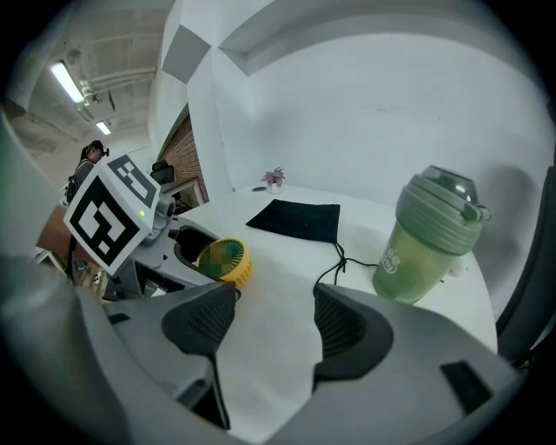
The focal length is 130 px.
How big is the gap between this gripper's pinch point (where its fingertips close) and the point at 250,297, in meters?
0.075

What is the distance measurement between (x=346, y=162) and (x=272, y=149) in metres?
0.345

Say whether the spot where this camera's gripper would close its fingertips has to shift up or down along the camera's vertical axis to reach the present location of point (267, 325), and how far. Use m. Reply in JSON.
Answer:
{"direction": "down", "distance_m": 0.066}

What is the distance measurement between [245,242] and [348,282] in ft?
0.633

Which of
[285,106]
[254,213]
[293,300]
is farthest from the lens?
[285,106]

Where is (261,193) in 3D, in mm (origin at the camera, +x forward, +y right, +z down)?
(500, -66, -99)

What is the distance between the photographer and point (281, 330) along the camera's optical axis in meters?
0.117

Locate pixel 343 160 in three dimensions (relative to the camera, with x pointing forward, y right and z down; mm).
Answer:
(414, 232, -207)

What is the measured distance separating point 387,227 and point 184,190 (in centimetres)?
237.9

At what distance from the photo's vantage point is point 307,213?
31.5cm

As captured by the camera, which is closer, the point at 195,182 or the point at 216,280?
the point at 216,280

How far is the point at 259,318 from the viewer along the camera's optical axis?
0.131 meters

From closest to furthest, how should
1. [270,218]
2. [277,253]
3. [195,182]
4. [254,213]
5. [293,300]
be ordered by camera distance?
1. [293,300]
2. [277,253]
3. [270,218]
4. [254,213]
5. [195,182]

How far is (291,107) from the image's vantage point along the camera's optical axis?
0.428 metres

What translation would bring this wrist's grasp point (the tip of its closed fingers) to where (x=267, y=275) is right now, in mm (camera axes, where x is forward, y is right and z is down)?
(76, -9, 31)

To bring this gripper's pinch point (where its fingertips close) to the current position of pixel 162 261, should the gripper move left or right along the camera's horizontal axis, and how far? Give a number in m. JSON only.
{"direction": "left", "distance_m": 0.098}

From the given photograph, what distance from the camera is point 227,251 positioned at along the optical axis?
17.6 cm

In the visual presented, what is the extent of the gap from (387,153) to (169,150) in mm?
3177

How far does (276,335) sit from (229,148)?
0.657m

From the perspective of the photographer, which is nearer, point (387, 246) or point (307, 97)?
point (387, 246)

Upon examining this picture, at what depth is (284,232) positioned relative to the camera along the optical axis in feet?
0.864

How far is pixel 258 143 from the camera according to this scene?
62.1 centimetres

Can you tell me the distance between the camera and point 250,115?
1.809 ft

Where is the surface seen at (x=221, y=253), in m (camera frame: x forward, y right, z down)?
(0.174, -0.079, 0.049)

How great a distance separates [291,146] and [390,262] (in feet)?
1.784

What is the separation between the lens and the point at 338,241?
0.750 ft

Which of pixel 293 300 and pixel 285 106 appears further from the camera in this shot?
pixel 285 106
